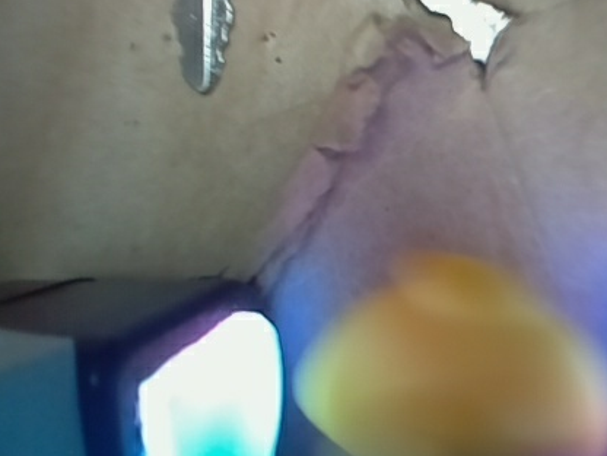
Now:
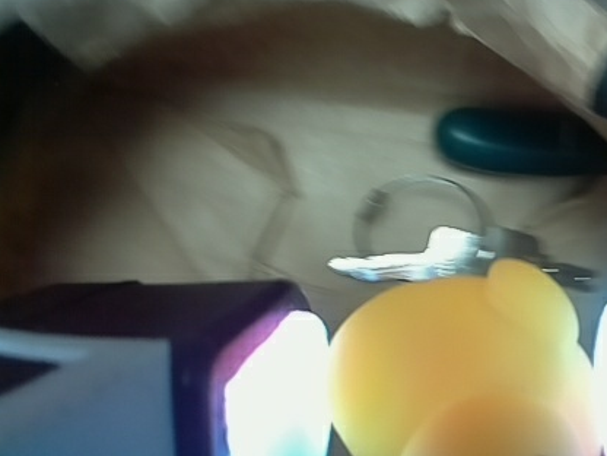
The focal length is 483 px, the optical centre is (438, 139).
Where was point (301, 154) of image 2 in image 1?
out of view
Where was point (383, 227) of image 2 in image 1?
out of view
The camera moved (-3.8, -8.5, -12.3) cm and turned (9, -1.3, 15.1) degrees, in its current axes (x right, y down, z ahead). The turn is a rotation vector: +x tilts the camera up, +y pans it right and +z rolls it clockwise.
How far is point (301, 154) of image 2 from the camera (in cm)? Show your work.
Same point in image 1: out of view, so can't triangulate
Depth: about 19.9 cm
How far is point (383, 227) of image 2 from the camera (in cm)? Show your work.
Same point in image 1: out of view, so can't triangulate
Depth: about 19.6 cm
